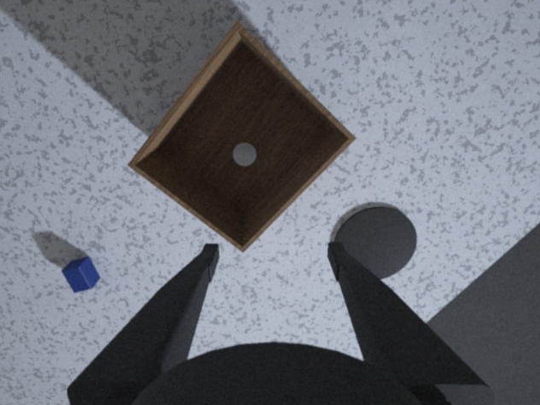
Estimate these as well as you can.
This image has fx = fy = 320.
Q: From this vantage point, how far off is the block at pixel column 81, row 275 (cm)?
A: roughly 35.7 centimeters
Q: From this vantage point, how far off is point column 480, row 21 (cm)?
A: roughly 30.4 centimeters
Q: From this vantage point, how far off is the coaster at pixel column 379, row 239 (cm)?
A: roughly 38.1 centimeters
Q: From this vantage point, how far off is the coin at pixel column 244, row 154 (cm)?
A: roughly 33.5 centimeters
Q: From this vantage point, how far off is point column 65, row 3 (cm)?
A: roughly 28.2 centimeters
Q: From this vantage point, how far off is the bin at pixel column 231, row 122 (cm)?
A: roughly 32.4 centimeters
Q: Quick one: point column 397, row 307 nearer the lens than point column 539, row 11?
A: yes
